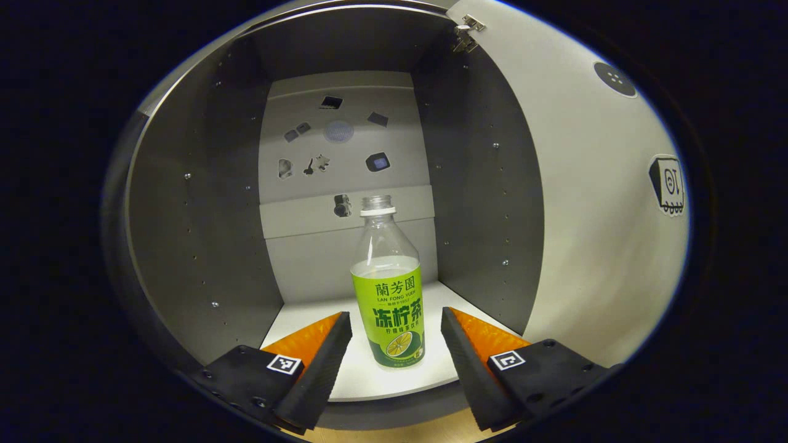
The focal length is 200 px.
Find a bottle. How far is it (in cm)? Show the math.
Location: (386, 265)
Edge pixels: (354, 283), (420, 279)
Size in the image = √((420 - 354)² + (283 - 279)²) = 66 px
Actual size ≈ 5.4 cm
Depth = focal length × actual size / size in the image = 200 × 5.4 / 66 = 16.4 cm
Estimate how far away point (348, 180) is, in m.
0.378
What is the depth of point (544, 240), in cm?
14.7
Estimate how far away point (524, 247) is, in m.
0.182
